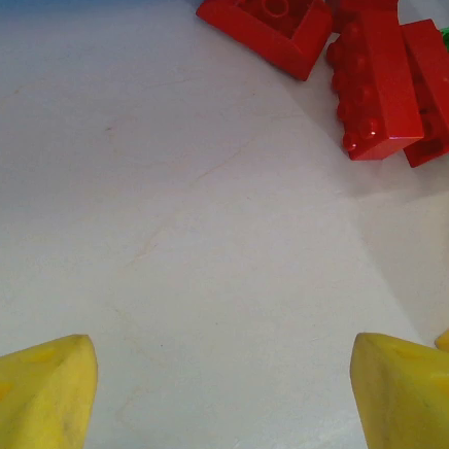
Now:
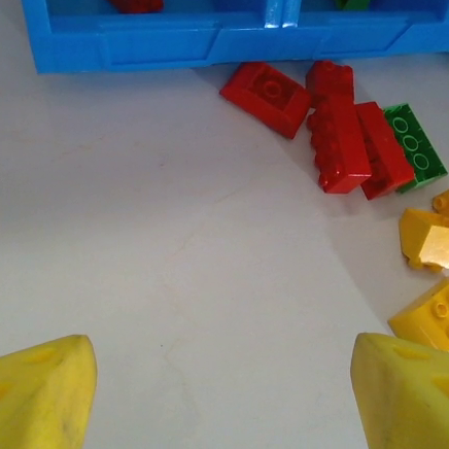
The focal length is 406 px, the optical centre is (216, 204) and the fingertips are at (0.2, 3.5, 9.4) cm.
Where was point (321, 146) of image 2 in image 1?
[348, 91]
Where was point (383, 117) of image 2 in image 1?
[442, 45]
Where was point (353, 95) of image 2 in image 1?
[397, 10]
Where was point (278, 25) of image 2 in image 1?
out of view
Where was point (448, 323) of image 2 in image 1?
out of view
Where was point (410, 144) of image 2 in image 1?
out of view
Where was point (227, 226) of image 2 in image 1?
[209, 214]
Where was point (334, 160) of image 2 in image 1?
[368, 113]
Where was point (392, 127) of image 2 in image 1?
out of view
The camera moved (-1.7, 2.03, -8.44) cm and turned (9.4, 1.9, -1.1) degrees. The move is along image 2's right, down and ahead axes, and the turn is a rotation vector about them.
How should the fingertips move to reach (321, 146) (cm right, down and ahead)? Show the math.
Same point in image 1: (348, 91)
Lens distortion: small
Without the rotation = (348, 91) rotated by (-9.4, -1.9, 1.1) degrees = (331, 163)
Parallax in y = 163 − 146 = 17 px
Pixels from centre = 163 − 204 = -41 px
Depth = (focal length × move down − pixels from centre × move ahead) / parallax = (406 × 2.03 − (-41) × (-8.44)) / 17 = (824.18 − 346.04) / 17 = 478.14 / 17 = 28.1 cm
Right of the camera = (x − centre x) × depth / focal length = (321 − 216) × 28.1 / 406 = 7.3 cm
Down from the camera = (y − centre y) × depth / focal length = (146 − 204) × 28.1 / 406 = -4.0 cm
Offset = (right, down, depth) − fingertips = (7.3, -4.0, 28.1) − (0.2, 3.5, 9.4) = (7.1, -7.5, 18.7) cm
Between the fingers? no
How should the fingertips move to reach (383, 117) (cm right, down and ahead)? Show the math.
Same point in image 1: (442, 45)
Lens distortion: small
Without the rotation = (442, 45) rotated by (-9.4, -1.9, 1.1) degrees = (417, 124)
Parallax in x = 417 − 383 = 34 px
Pixels from centre = 417 − 216 = 201 px
Depth = (focal length × move right − pixels from centre × move ahead) / parallax = (406 × (-1.7) − 201 × (-8.44)) / 34 = (-690.2 − (-1696.44)) / 34 = 1006.24 / 34 = 29.6 cm
Right of the camera = (x − centre x) × depth / focal length = (383 − 216) × 29.6 / 406 = 12.2 cm
Down from the camera = (y − centre y) × depth / focal length = (117 − 204) × 29.6 / 406 = -6.3 cm
Offset = (right, down, depth) − fingertips = (12.2, -6.3, 29.6) − (0.2, 3.5, 9.4) = (12.0, -9.8, 20.2) cm
Between the fingers? no
